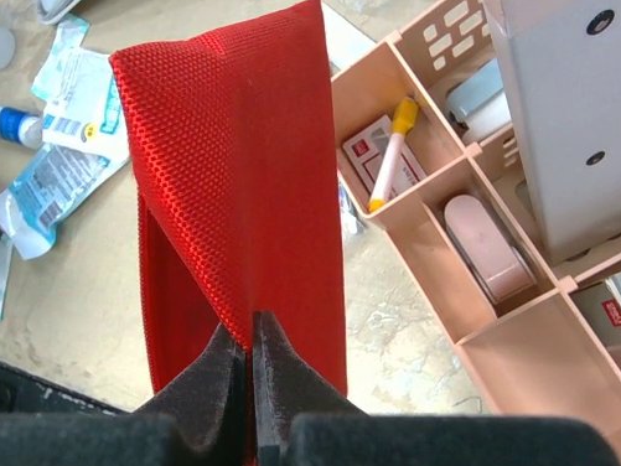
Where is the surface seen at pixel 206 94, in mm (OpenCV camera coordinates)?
(-23, -30, 119)

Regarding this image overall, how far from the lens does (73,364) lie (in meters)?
0.468

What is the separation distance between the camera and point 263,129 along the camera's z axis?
5.80 inches

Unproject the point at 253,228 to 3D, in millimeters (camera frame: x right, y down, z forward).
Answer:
(-15, -1, 139)

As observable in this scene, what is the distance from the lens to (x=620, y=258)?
0.255 meters

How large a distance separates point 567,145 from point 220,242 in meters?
0.161

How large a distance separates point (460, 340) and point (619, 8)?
194 mm

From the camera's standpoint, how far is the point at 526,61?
170 millimetres

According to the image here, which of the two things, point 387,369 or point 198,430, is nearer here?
point 198,430

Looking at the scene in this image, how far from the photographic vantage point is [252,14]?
0.452 m

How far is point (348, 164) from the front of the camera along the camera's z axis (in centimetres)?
38.6

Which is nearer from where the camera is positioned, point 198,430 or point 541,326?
point 198,430

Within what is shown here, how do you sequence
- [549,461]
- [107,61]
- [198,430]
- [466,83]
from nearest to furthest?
[549,461]
[198,430]
[466,83]
[107,61]

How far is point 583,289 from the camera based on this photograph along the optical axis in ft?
0.932

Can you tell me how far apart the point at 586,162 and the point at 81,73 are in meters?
0.422

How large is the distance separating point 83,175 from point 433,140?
304 mm

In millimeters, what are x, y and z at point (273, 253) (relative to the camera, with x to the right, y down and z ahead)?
(-11, 6, 153)

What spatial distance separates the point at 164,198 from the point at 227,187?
16mm

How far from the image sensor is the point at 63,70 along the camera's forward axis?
517 mm

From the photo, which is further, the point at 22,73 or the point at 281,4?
the point at 22,73

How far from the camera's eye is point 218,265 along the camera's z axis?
0.384 ft

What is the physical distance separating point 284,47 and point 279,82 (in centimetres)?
1.2

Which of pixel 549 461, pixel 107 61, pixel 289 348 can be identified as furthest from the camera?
pixel 107 61
